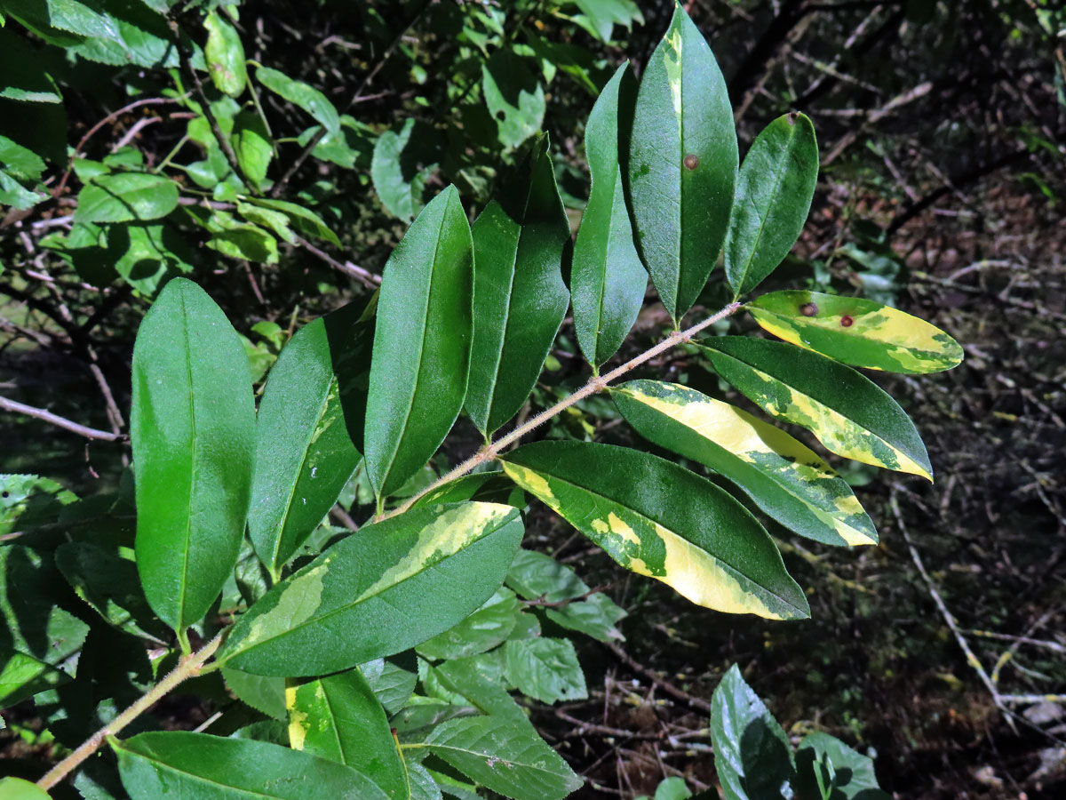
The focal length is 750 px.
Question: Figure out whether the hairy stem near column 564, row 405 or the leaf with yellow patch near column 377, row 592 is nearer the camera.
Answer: leaf with yellow patch

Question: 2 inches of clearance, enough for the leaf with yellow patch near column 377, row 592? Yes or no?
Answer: Yes.

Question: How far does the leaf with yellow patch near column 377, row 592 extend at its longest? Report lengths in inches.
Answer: 1.8

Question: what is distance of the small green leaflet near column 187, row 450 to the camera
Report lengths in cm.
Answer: 10.4

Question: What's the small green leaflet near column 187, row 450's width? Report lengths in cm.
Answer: 1.6

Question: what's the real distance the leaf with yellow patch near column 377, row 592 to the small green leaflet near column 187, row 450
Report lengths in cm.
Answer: 3.3

